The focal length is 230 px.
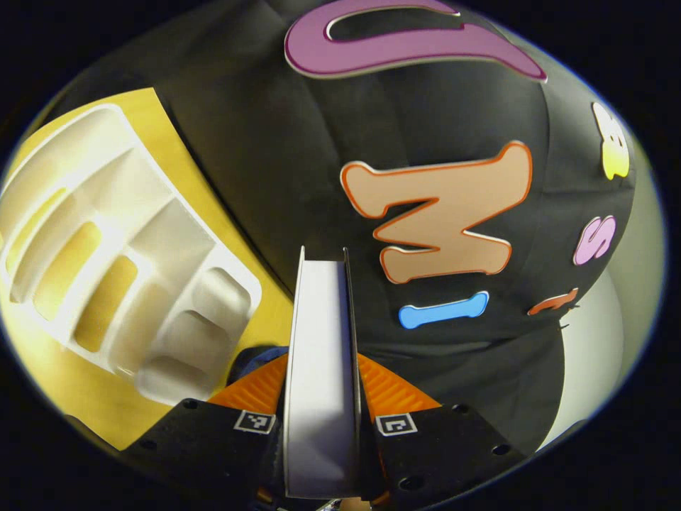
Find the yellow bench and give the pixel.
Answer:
(185,167)

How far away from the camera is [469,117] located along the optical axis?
208mm

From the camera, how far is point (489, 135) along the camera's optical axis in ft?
0.711

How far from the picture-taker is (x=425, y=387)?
732 millimetres

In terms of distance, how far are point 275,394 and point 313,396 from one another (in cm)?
1.9

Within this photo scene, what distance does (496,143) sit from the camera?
22.1 centimetres

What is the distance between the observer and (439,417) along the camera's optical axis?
6.0 centimetres

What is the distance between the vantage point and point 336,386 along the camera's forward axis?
0.097m

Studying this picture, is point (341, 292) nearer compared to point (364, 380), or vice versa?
point (364, 380)

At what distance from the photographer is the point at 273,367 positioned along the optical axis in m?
0.112

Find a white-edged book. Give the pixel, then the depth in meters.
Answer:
(322, 369), 0.105 meters

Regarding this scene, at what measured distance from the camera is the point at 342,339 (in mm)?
122

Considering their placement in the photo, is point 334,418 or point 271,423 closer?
point 271,423

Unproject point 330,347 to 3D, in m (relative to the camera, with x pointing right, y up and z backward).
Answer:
(-0.005, -0.058, -0.117)

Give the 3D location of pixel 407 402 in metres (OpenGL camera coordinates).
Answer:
(0.032, -0.074, -0.079)

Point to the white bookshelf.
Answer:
(114,249)

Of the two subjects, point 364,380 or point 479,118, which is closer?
point 364,380

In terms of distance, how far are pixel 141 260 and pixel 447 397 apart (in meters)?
1.147

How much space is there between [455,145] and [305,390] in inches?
13.11

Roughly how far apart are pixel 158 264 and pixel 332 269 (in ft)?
0.892
